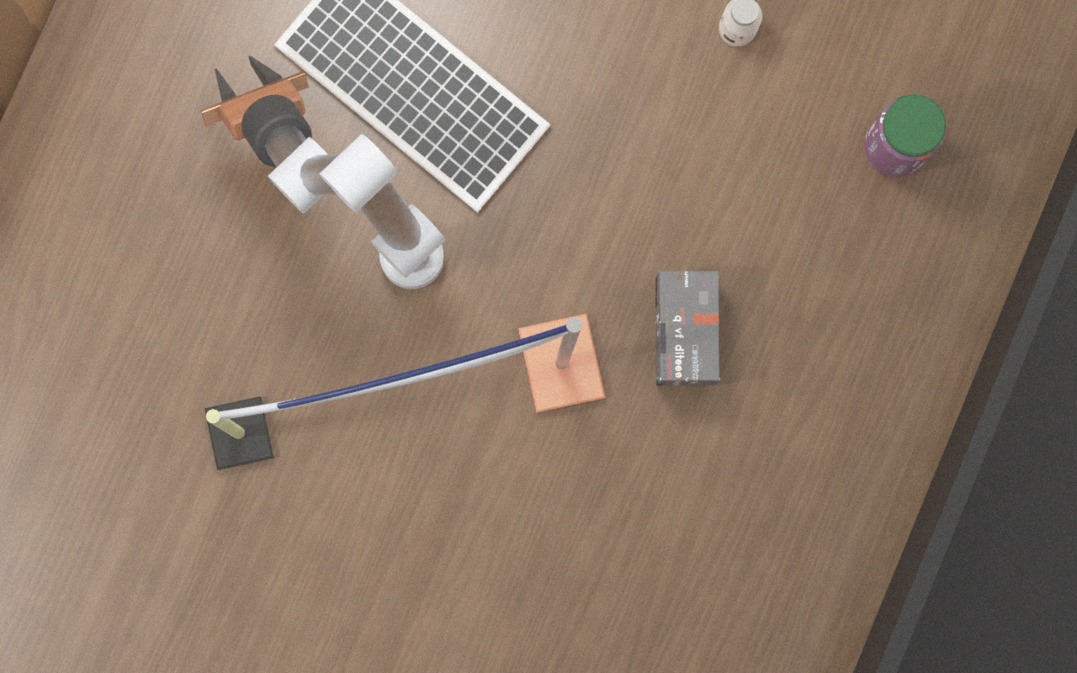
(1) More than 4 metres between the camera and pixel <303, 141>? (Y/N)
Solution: N
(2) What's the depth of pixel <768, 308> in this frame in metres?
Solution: The depth is 3.05 metres.
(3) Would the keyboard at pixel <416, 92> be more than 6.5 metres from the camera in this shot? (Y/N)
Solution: N
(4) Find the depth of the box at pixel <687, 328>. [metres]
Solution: I'd say 2.98 metres.
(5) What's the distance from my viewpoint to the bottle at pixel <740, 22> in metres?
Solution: 2.99 metres, roughly.
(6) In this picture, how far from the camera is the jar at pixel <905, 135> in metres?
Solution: 2.93 metres or so.
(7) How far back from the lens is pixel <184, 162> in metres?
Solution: 3.05 metres.
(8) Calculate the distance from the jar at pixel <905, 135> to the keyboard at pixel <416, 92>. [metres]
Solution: About 0.56 metres apart.
